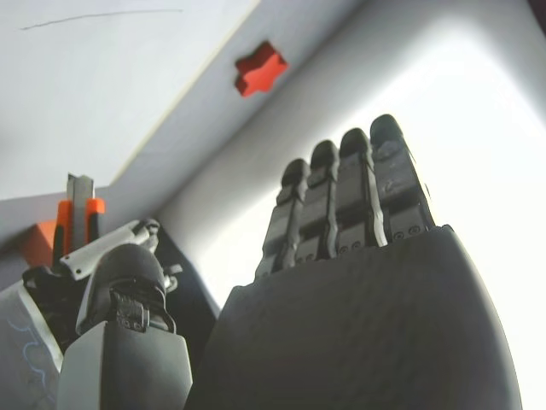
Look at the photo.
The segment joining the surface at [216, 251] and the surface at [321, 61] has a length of 12 inches.
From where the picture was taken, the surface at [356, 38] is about 13 inches away.
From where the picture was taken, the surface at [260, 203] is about 16 inches away.
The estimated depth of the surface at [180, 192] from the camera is 17 inches.
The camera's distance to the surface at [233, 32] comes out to 9 inches.
